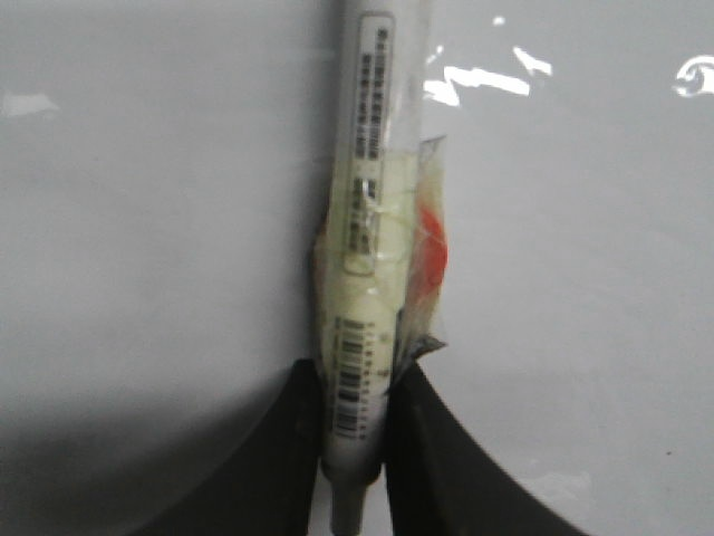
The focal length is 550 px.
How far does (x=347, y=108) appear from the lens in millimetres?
92

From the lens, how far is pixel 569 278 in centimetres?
13.2

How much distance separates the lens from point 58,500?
13.5 cm

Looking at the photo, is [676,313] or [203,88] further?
[676,313]

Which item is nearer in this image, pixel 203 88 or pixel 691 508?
pixel 203 88

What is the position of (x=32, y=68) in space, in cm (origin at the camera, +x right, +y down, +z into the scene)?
(-6.4, -3.5, 10.9)

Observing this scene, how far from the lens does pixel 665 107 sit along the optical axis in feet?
0.400

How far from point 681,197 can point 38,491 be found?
168mm

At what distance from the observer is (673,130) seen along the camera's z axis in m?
0.124

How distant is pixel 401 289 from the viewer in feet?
0.329

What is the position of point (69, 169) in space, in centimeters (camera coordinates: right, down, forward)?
(-6.0, -1.6, 11.5)

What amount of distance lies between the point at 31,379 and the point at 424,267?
93mm

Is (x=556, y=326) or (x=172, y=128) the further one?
(x=556, y=326)

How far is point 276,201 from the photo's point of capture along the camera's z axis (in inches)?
4.74

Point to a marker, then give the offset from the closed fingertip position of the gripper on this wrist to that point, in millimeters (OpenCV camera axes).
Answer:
(368, 223), offset (2, -37, -22)

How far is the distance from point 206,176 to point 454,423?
7.0 centimetres

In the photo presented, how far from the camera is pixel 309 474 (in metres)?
0.077

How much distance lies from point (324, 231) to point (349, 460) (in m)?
0.044
